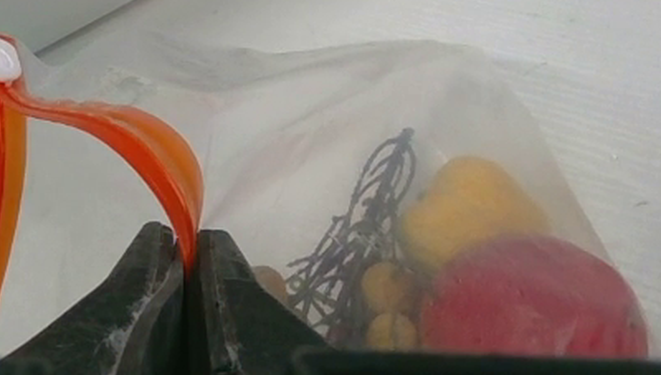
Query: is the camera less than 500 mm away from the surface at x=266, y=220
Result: Yes
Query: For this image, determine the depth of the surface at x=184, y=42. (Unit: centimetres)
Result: Somewhere near 44.3 cm.
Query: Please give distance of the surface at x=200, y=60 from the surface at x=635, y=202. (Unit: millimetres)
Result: I get 246 mm.
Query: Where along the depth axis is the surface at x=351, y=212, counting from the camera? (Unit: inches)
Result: It's roughly 15.0 in from the lens.
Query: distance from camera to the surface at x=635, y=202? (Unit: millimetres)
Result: Its depth is about 349 mm.
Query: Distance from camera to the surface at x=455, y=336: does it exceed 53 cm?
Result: No
